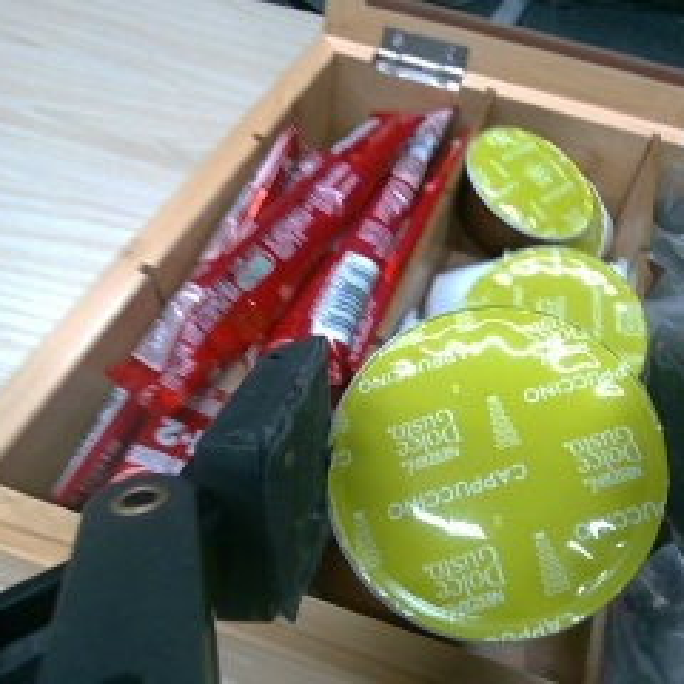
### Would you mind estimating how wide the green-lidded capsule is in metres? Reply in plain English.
Roughly 0.045 meters.

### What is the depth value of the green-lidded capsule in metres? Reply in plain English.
I'd estimate 0.080 meters.

